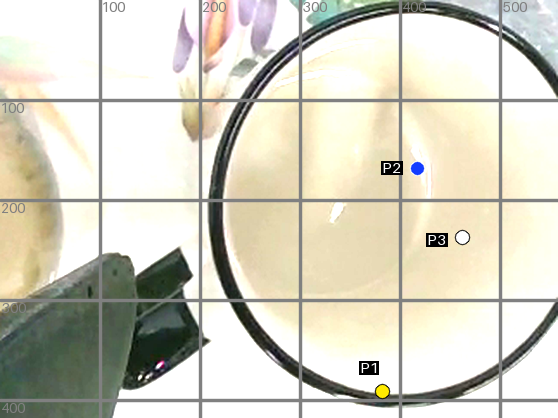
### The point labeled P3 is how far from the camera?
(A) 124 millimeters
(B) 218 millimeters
B

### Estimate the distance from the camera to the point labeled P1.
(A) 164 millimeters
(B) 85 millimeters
A

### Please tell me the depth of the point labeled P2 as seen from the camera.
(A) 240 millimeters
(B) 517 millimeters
A

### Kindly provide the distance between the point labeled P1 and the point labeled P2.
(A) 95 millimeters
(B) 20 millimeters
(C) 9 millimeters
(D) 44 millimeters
A

